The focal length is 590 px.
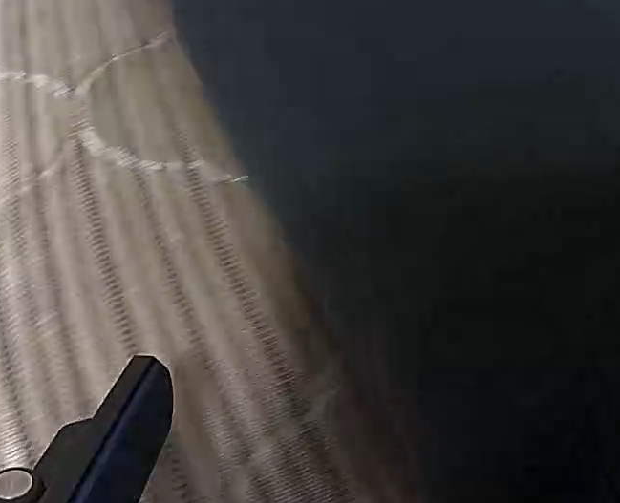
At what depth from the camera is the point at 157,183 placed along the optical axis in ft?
0.570

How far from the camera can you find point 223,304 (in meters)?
0.153

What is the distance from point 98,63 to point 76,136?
0.135ft

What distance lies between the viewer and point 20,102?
184 millimetres

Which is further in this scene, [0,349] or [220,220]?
[220,220]

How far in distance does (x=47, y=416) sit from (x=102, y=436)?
0.149 feet

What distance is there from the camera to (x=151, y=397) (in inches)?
4.16

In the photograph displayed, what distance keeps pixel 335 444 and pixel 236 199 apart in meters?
0.079

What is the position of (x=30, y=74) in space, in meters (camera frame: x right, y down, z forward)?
(-0.105, -0.063, 0.193)

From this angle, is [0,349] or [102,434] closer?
[102,434]

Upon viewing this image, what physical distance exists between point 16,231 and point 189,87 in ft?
0.276

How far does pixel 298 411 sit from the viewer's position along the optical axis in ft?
0.455

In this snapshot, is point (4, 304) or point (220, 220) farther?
point (220, 220)

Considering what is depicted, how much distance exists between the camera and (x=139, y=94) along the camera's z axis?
19.6 centimetres

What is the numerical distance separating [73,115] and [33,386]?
0.320 feet

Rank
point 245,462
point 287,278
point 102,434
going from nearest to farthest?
point 102,434
point 245,462
point 287,278

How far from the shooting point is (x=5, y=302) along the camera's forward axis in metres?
0.139

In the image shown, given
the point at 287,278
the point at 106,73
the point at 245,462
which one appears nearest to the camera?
the point at 245,462

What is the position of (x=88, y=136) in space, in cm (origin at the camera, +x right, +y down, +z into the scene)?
(-7.3, -3.6, 18.0)

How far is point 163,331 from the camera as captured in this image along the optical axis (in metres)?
0.145

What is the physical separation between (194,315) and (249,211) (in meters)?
0.039

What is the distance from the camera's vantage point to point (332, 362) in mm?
149

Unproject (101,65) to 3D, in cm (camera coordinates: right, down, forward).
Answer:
(-7.9, -6.8, 20.4)
